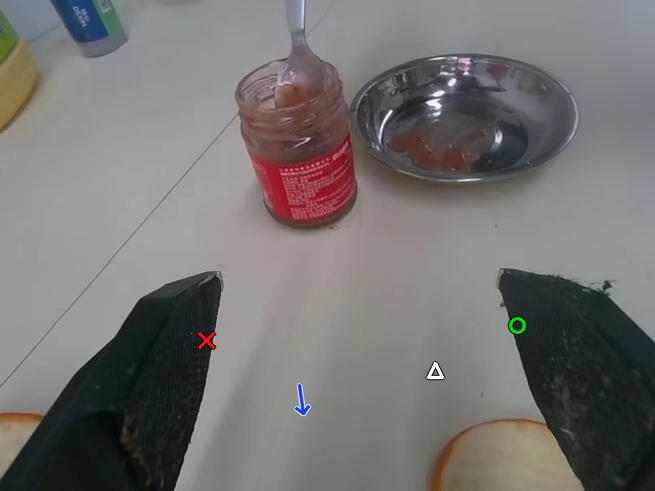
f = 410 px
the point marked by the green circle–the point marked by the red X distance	71 millimeters
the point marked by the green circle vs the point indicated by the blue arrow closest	the point marked by the green circle
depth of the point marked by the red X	90 millimeters
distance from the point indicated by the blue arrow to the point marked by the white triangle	60 millimeters
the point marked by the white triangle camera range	178 millimeters
